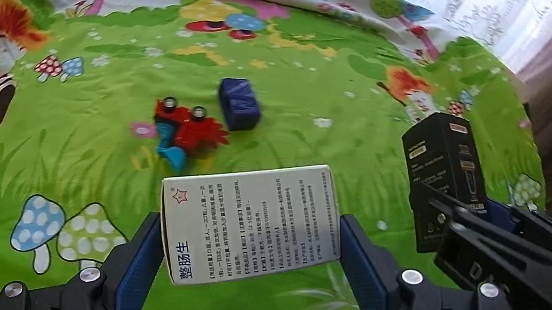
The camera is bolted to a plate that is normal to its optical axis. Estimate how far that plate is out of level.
37°
